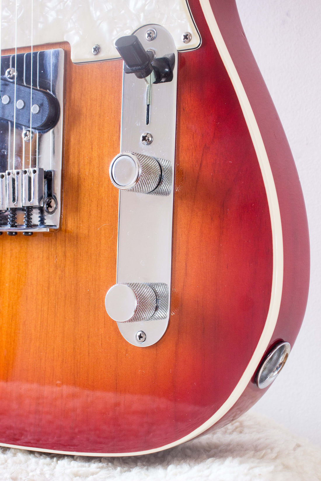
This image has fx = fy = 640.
[request] how wide the black switch tip is?
[reply] 1.1 cm
[request] How long is the black switch tip physically?
[reply] 2.2 cm
[request] How wide do my fingers need to spread to hold the chrome volume knob seen at x=131, y=302?
[reply] 1.8 cm
[request] will need to grip the chrome hardware seen at x=157, y=202, how wide is it
[reply] 3.0 cm
[request] At what distance from the camera does the black switch tip appear?
[reply] 30.3 cm
[request] Compute the norm of the vector from the chrome hardware seen at x=157, y=202 to the chrome volume knob seen at x=131, y=302.
[reply] 5.4 cm
[request] What's the physical length of the chrome hardware seen at x=157, y=202?
[reply] 16.3 cm
